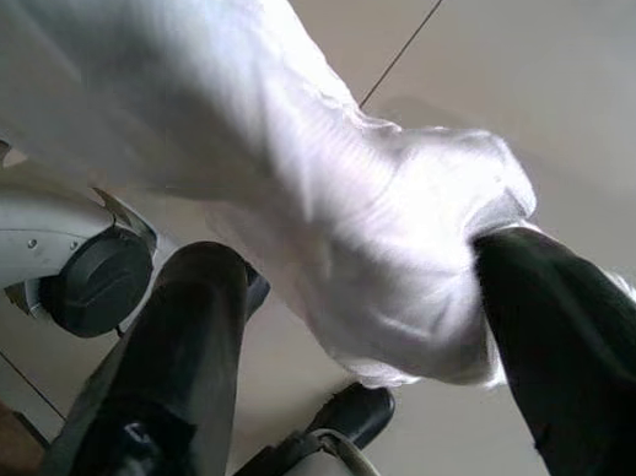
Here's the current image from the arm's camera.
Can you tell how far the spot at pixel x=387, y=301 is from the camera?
0.09 meters
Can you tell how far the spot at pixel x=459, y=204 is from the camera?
0.08 meters
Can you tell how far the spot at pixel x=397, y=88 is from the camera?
0.66 meters
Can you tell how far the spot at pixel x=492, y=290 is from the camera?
0.09 meters
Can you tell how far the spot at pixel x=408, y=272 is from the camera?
0.08 meters
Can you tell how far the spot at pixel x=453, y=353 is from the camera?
0.10 meters
